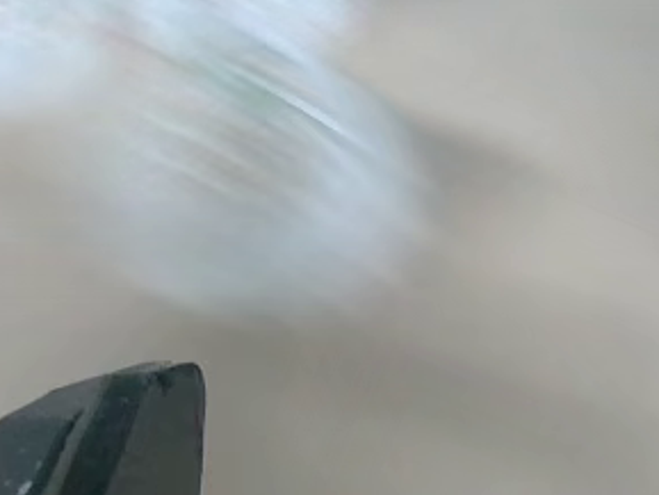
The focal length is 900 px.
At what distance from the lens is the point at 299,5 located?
0.274 meters

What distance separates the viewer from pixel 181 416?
0.092 m

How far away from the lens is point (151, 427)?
8.1 cm

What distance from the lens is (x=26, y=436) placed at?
7.4 centimetres

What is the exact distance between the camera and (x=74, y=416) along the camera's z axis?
0.077 meters

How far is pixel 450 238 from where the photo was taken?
0.696 ft
